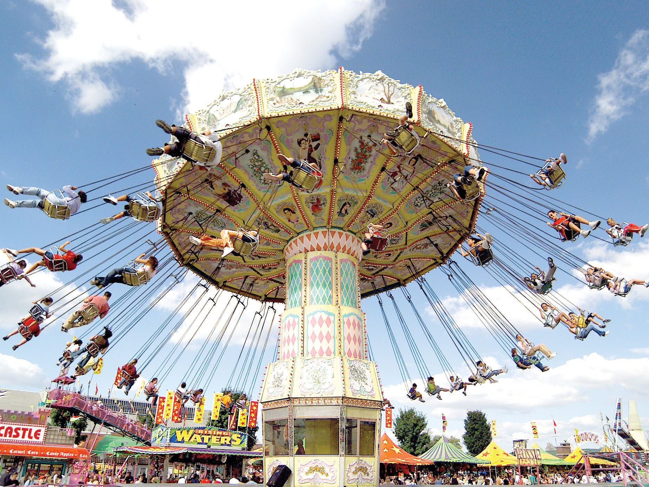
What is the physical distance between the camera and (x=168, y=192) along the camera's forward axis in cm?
1394

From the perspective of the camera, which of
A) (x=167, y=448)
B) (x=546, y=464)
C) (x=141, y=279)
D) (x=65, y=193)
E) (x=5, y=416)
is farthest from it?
(x=546, y=464)

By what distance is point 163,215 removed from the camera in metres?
14.7

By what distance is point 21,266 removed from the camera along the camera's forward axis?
11.3 meters

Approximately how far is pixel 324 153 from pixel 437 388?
11.0 m

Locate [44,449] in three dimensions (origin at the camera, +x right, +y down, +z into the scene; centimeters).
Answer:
(-1182, 869, 2047)

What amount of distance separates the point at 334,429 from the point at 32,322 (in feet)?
27.2

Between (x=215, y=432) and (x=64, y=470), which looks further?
(x=215, y=432)

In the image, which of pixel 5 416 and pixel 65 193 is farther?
pixel 5 416

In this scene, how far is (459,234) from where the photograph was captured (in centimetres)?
1664

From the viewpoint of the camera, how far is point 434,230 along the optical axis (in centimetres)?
1644

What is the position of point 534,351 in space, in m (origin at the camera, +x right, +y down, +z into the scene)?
(6.88, 3.53, 15.79)

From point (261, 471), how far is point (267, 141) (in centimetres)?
2608

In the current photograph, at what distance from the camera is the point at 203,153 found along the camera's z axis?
1042 centimetres

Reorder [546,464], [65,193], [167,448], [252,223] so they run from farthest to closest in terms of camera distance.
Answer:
[546,464] → [167,448] → [252,223] → [65,193]

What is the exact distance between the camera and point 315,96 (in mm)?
11921

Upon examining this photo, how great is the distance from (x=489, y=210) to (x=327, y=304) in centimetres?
600

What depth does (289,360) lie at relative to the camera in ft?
43.6

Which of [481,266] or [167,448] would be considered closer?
[481,266]

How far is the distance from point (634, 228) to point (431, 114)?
233 inches

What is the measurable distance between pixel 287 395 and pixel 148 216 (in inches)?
228

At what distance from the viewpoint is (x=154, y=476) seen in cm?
2897

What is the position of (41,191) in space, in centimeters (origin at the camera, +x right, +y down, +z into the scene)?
(-634, -117, 1087)
